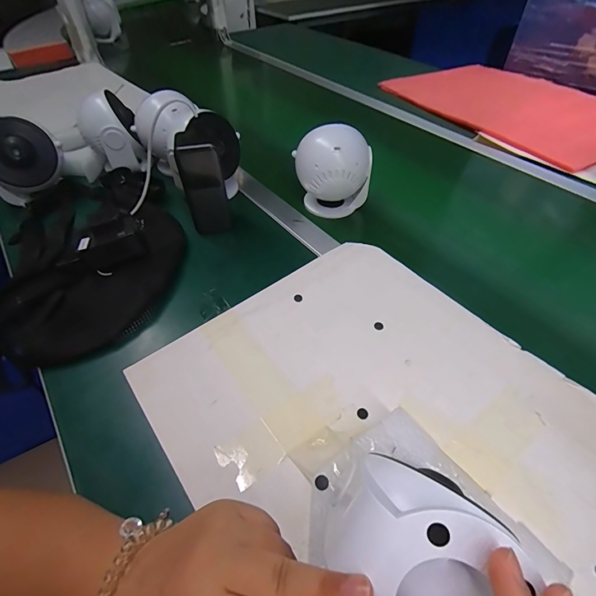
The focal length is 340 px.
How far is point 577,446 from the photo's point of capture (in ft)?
1.010

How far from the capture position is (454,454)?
305 mm

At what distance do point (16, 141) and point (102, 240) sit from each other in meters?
0.242

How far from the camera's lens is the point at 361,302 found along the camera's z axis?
16.61 inches

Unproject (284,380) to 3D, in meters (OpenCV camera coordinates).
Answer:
(-0.014, 0.085, 0.354)

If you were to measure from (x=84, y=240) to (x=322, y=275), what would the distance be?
31.2cm

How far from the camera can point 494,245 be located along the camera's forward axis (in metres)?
1.171

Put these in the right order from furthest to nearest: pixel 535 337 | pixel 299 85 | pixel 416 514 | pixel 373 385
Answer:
1. pixel 299 85
2. pixel 535 337
3. pixel 373 385
4. pixel 416 514

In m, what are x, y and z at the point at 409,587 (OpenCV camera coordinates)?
(0.055, 0.143, 0.169)

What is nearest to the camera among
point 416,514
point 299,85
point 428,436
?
point 416,514

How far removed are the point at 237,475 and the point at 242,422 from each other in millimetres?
46

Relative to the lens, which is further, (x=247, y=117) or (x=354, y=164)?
(x=247, y=117)

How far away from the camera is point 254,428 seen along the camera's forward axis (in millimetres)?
319

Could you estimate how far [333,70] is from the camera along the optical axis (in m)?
1.341

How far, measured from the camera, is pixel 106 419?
334 mm

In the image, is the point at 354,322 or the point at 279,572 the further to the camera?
the point at 354,322

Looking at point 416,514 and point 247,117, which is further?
point 247,117

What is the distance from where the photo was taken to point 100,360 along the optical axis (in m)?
0.378

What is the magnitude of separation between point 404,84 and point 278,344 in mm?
832

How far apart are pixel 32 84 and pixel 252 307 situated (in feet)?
3.877

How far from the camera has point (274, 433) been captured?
31.6 centimetres

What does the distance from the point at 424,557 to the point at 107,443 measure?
0.932 feet

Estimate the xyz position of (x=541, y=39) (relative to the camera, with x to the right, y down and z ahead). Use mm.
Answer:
(629, -667, 887)
